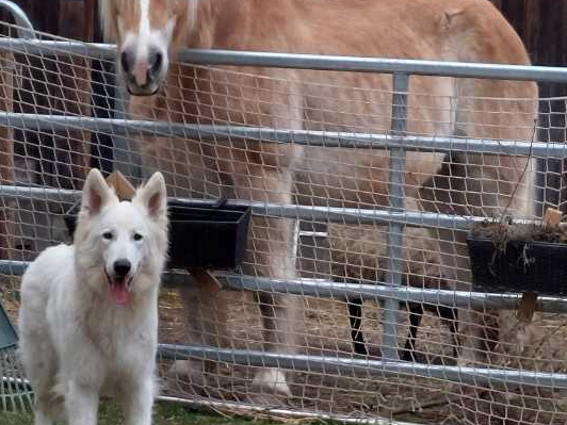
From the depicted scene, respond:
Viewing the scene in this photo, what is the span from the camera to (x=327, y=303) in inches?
297

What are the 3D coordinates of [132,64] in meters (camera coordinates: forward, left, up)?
(5.39, 0.67, 0.66)

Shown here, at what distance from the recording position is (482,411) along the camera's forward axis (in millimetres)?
5593

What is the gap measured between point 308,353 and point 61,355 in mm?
1664

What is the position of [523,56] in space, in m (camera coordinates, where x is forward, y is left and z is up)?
(6.82, -1.36, 0.88)

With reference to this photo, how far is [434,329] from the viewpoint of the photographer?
759 centimetres

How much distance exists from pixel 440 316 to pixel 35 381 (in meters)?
2.07

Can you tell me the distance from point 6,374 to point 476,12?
3271 millimetres

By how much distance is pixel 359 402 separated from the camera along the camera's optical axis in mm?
5743

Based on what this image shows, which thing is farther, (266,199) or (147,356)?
(266,199)

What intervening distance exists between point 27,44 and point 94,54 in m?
0.38

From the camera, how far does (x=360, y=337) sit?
631cm

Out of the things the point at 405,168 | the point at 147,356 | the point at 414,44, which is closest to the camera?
the point at 147,356

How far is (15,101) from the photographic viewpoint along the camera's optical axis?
20.6 feet

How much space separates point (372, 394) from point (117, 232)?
193 centimetres

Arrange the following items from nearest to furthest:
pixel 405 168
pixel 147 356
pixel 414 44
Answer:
1. pixel 147 356
2. pixel 405 168
3. pixel 414 44

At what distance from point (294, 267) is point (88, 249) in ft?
5.52

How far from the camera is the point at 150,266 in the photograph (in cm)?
449

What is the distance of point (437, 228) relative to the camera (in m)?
5.67

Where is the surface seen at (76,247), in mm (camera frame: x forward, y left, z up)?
(4508, 763, -129)

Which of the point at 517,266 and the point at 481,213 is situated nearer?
the point at 517,266

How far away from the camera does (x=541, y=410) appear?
5.37 metres
